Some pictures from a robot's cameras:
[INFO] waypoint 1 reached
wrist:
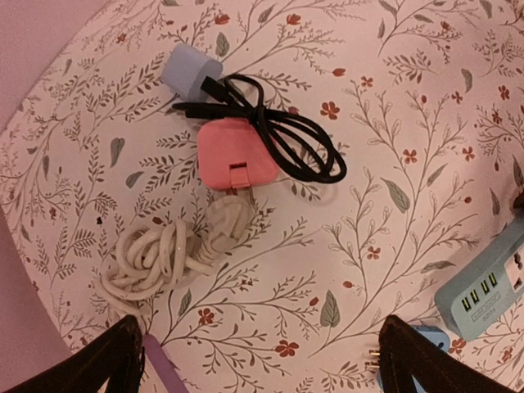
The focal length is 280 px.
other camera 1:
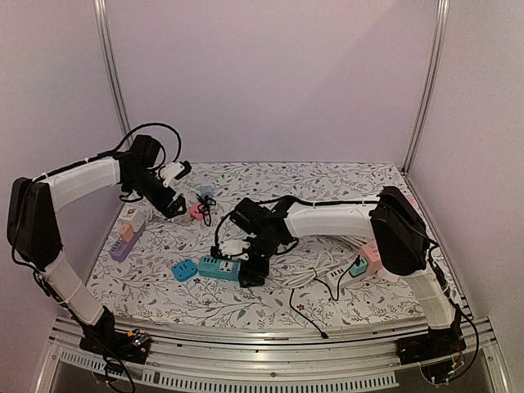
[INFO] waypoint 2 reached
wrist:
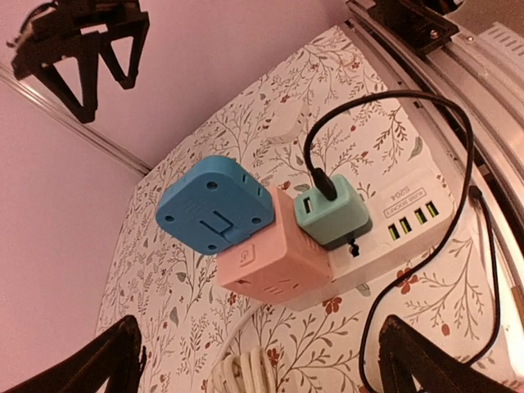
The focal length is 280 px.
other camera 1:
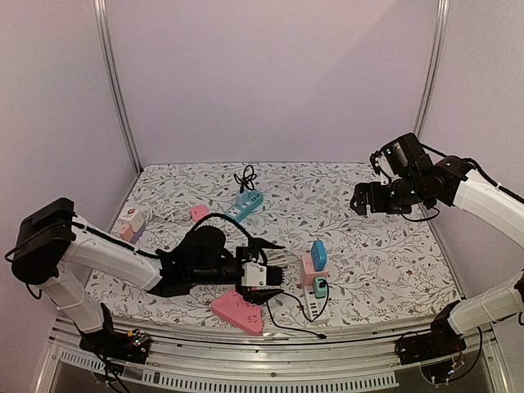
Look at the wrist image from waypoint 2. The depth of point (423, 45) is 26.2 centimetres.
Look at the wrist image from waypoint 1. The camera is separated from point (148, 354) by 20.8 centimetres.
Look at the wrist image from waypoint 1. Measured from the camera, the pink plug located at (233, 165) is 22.0 centimetres away.
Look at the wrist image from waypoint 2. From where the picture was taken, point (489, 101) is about 18.5 centimetres away.
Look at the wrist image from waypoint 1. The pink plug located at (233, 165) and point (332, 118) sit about 9.2 centimetres from each other.
